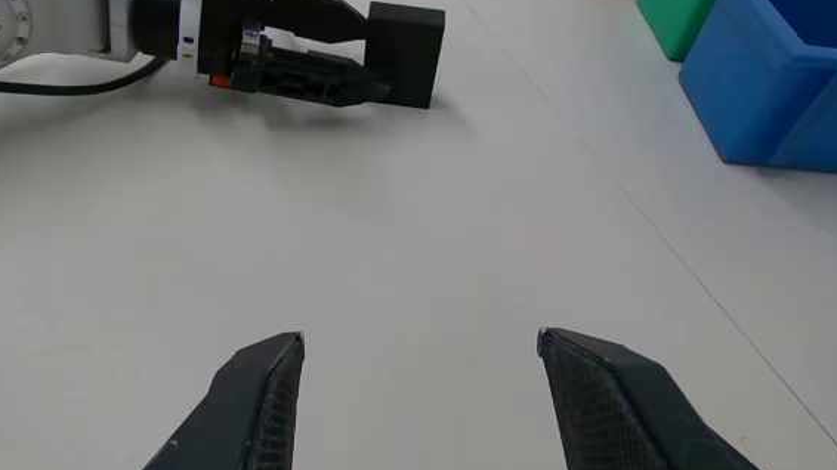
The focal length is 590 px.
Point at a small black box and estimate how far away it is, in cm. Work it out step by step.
Pixel: (405, 34)
Endpoints: (394, 104), (408, 6)
Apparent span = √((408 − 394)² + (104 − 6)²) = 99 px
Actual span ≈ 5.6 cm
Depth = focal length × actual span / apparent span = 590 × 5.6 / 99 = 33.4 cm
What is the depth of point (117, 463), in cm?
21.0
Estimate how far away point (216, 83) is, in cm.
33.3
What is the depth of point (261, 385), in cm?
7.6
